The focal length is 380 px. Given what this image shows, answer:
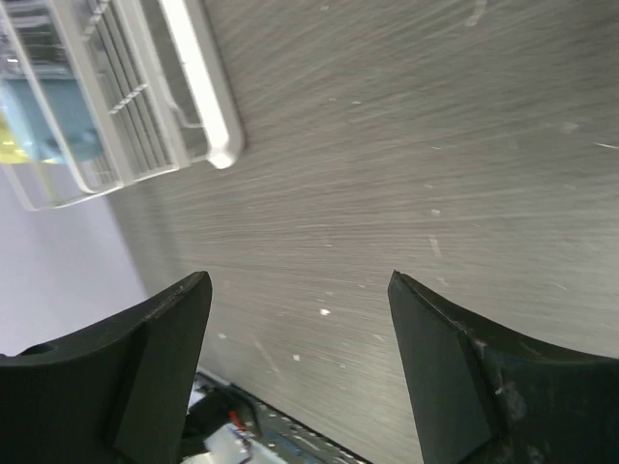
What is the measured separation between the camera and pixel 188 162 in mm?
371

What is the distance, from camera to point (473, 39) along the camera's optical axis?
0.634ft

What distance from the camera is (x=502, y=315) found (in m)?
0.241

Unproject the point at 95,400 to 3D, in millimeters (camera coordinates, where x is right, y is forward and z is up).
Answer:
(-39, 70, -30)

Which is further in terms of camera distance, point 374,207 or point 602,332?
point 374,207

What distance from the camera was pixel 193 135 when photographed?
0.428 metres

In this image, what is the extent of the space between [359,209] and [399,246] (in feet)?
0.138

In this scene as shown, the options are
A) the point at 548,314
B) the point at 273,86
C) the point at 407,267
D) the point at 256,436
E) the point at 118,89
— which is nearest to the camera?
the point at 548,314

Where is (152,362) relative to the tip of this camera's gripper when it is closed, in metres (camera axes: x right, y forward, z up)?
(-0.036, -0.054, -0.014)

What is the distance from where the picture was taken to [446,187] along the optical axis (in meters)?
0.235

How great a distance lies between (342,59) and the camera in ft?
0.829

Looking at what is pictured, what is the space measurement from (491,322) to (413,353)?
1.27 inches

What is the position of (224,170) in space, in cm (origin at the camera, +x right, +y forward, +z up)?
(-8.6, 40.9, 7.1)

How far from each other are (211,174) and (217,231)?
0.077 m

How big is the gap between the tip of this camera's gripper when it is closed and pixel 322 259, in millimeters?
199

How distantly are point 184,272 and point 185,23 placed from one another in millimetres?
385

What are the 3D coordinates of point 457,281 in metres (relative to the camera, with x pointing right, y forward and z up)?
(0.103, 0.255, -0.031)

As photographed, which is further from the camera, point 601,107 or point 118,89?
point 118,89

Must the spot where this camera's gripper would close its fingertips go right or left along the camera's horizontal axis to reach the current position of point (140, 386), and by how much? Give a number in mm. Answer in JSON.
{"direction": "left", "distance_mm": 36}

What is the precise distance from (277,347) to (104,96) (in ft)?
1.092

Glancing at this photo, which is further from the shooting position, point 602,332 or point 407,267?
point 407,267

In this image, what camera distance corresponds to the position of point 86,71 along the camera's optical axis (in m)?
0.308

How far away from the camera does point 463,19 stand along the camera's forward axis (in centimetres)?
19.3

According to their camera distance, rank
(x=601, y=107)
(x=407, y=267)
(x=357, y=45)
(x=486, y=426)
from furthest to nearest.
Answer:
(x=407, y=267) → (x=357, y=45) → (x=601, y=107) → (x=486, y=426)

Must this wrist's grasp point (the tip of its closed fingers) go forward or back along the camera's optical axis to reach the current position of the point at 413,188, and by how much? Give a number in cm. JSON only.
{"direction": "forward", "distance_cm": 10.3}

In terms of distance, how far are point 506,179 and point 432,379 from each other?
5.83 inches

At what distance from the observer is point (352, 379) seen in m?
0.387
